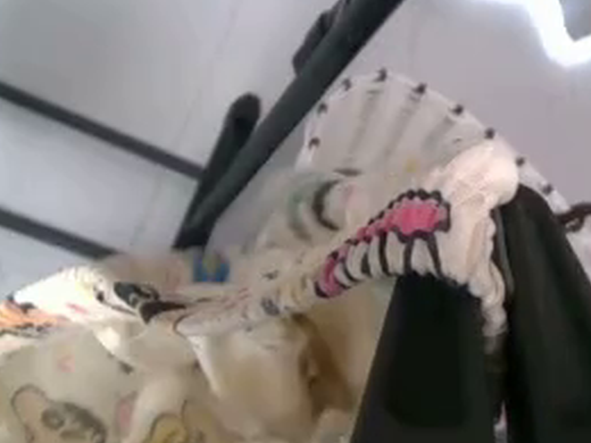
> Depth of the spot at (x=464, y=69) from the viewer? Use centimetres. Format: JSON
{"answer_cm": 115.2}
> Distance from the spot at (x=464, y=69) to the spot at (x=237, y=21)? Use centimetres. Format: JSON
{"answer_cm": 36.8}
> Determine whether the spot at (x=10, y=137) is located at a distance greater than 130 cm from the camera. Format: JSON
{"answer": false}
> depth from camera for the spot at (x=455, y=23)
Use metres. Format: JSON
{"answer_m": 1.144}
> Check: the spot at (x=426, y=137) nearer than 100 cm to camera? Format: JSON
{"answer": true}
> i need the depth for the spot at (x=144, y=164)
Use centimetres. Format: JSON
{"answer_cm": 96.5}
